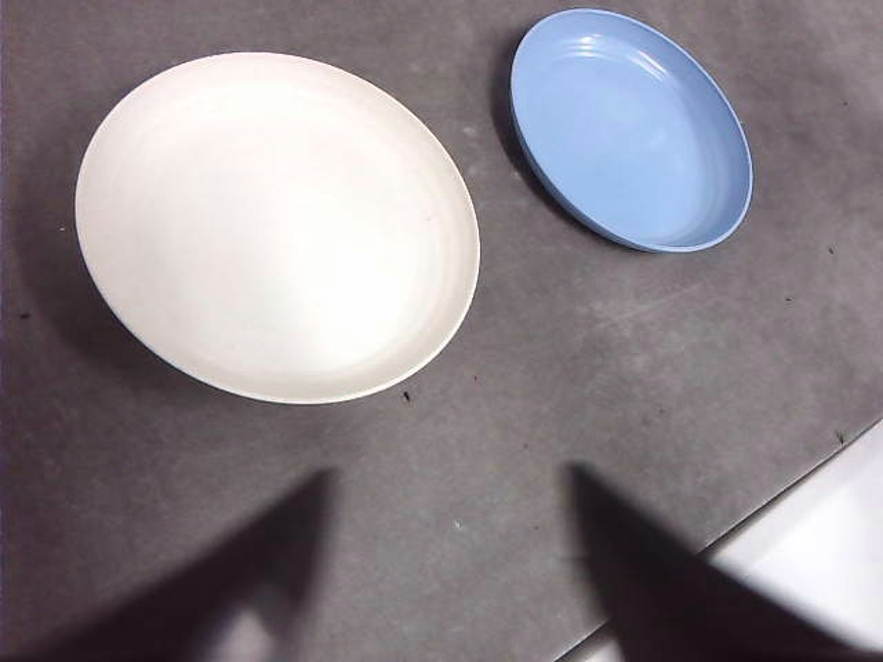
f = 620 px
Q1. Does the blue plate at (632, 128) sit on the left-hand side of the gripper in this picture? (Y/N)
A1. N

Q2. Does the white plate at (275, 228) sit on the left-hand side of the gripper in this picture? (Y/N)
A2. Y

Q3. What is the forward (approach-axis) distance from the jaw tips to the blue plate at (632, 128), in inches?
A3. Roughly 15.6 inches.

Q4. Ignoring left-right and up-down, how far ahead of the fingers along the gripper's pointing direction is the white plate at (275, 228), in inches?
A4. 9.3 inches forward.

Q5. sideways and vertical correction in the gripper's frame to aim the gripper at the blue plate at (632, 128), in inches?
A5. 5.4 inches right, 1.9 inches up.

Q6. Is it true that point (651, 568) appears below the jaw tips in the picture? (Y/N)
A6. Y.

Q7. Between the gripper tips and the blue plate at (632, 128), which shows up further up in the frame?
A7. The blue plate at (632, 128).

